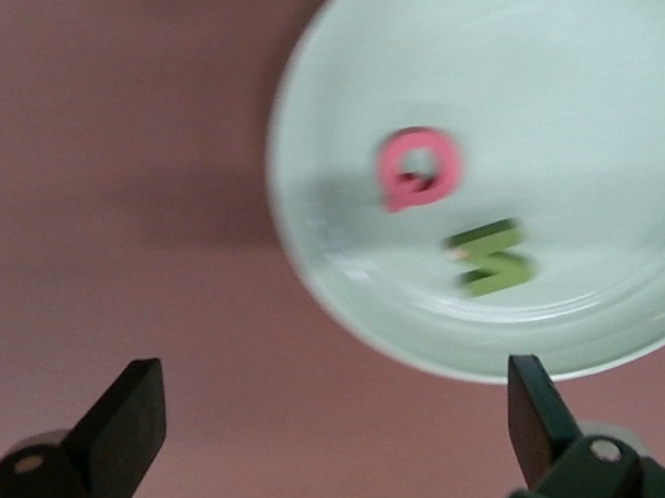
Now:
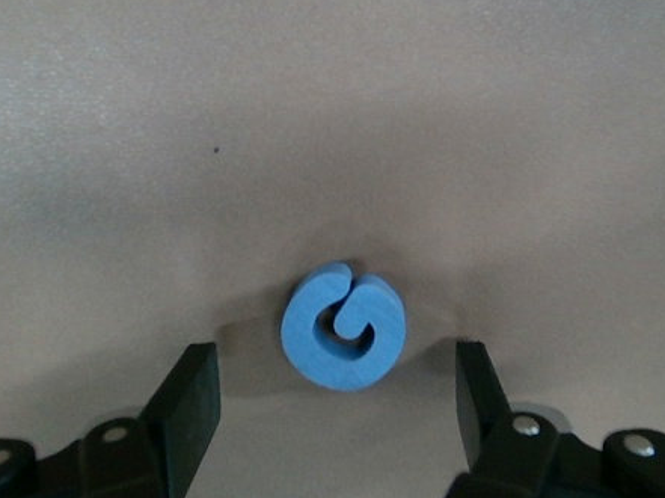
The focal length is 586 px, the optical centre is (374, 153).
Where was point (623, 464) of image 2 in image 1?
on the gripper
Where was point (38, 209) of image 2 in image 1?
out of view
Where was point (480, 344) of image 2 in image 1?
on the gripper
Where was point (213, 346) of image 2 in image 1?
on the gripper
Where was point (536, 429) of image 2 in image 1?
on the gripper
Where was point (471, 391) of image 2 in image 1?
on the gripper
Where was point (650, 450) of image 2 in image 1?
on the gripper
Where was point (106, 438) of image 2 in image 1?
on the gripper
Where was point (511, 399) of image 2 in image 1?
on the gripper
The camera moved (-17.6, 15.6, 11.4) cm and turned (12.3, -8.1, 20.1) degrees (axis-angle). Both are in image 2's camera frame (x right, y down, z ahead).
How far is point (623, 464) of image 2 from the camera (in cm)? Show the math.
Same point in image 1: it moves with the camera, so can't triangulate
Depth ≈ 9.8 cm
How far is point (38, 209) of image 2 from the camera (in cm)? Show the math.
Same point in image 1: out of view, so can't triangulate
Depth ≈ 15.3 cm
